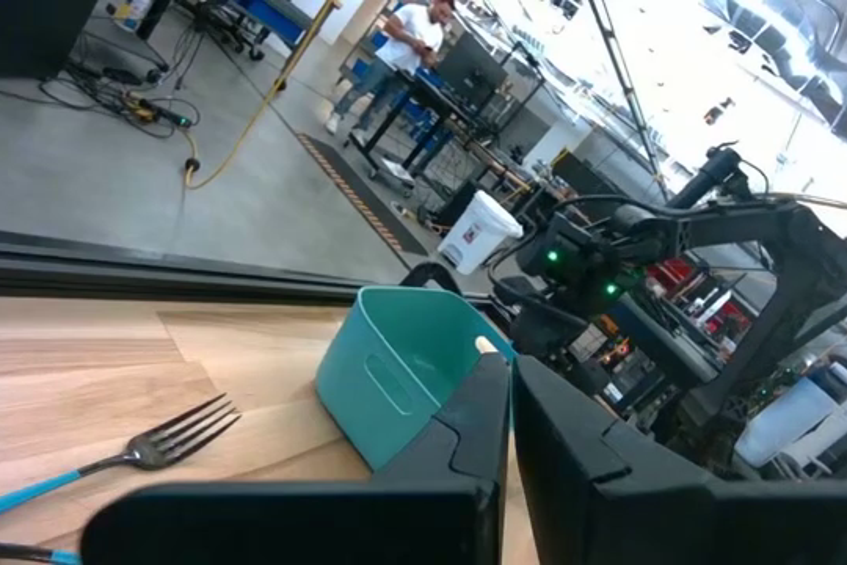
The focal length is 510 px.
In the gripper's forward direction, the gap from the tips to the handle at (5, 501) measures 6 cm.
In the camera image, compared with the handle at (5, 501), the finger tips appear higher.
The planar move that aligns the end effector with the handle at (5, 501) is 18 cm left and 9 cm down.
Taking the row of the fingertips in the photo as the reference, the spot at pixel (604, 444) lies below it.
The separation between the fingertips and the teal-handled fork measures 23 cm.
